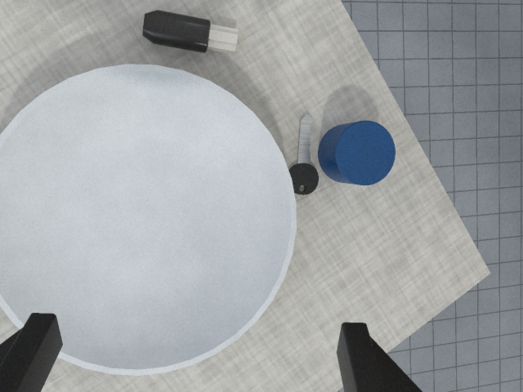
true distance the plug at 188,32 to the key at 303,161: 93 millimetres
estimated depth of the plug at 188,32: 233 millimetres
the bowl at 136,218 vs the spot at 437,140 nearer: the bowl at 136,218
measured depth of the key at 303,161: 262 millimetres
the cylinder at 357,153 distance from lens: 242 millimetres
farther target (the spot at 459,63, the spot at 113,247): the spot at 459,63
